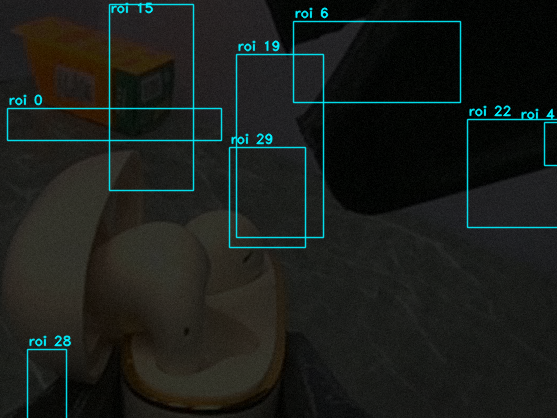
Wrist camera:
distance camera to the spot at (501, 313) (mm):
679
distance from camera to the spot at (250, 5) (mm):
883
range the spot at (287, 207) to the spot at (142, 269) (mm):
663
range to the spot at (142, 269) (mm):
108
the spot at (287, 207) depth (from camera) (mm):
770
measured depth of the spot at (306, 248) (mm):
711
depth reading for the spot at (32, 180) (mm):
727
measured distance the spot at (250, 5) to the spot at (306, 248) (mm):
306
